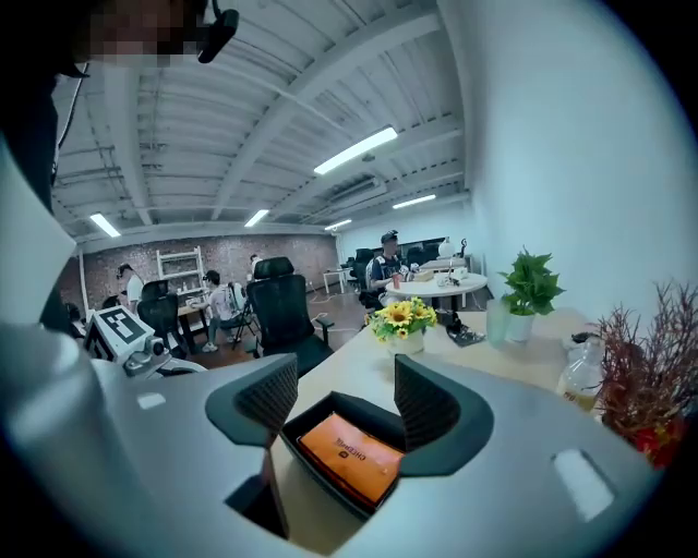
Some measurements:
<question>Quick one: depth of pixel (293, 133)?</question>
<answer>Estimated at 75.3 inches.</answer>
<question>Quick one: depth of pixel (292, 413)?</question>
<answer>Estimated at 12.5 inches.</answer>
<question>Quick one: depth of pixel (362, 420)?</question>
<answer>Estimated at 8.5 inches.</answer>
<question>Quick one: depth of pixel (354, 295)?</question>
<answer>Estimated at 189.7 inches.</answer>
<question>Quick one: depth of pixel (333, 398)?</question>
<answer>Estimated at 10.5 inches.</answer>
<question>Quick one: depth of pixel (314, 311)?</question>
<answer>Estimated at 152.3 inches.</answer>
